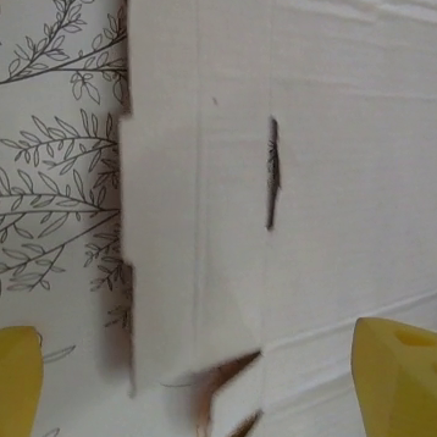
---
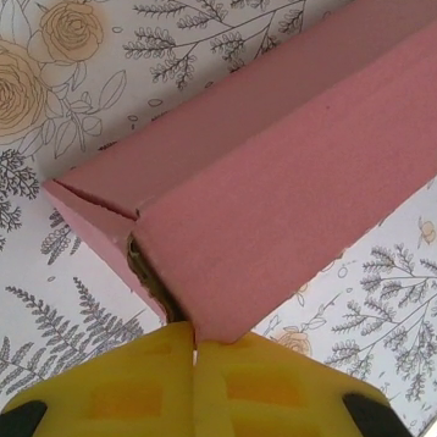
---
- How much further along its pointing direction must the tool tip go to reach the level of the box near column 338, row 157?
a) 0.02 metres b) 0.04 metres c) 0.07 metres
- a
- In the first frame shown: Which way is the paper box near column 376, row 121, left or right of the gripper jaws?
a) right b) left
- a
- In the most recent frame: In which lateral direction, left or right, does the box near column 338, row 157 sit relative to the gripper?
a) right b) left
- a
